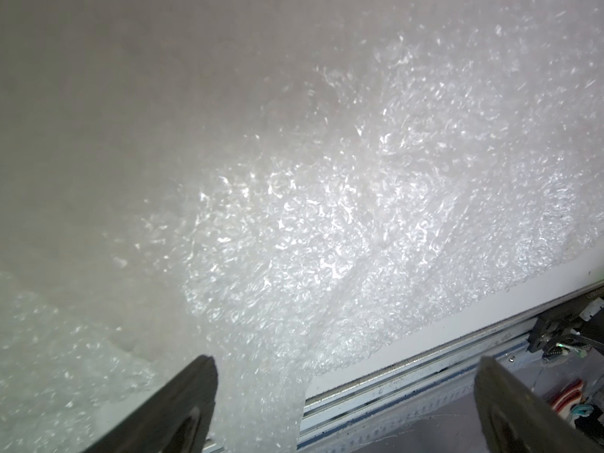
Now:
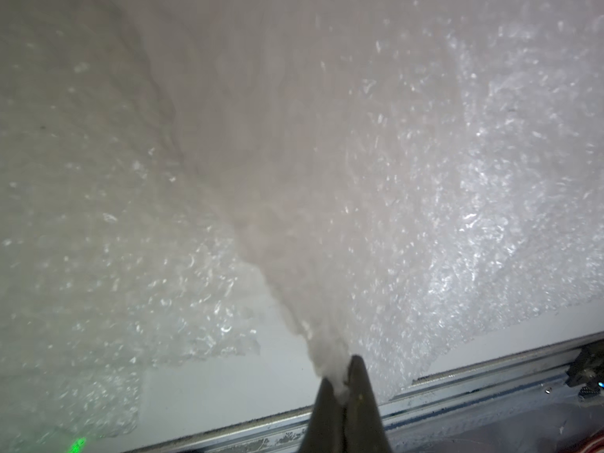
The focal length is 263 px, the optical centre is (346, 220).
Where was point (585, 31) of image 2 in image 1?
[467, 46]
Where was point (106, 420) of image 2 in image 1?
out of view
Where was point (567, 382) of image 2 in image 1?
[529, 348]
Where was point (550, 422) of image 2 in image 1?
hidden
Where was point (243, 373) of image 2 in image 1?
hidden
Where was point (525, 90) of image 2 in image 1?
[419, 105]
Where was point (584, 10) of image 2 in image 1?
[461, 27]
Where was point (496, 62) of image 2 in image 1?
[384, 84]
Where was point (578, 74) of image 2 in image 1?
[469, 85]
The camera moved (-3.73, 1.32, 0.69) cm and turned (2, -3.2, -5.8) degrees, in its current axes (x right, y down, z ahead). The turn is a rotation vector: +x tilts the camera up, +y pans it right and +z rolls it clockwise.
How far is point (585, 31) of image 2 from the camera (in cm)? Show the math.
Same point in image 1: (467, 46)
Lens distortion: small, but non-square pixels can throw off triangulation
Depth ≈ 12.3 cm
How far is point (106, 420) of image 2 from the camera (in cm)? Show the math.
Same point in image 1: out of view, so can't triangulate
Depth ≈ 16.5 cm
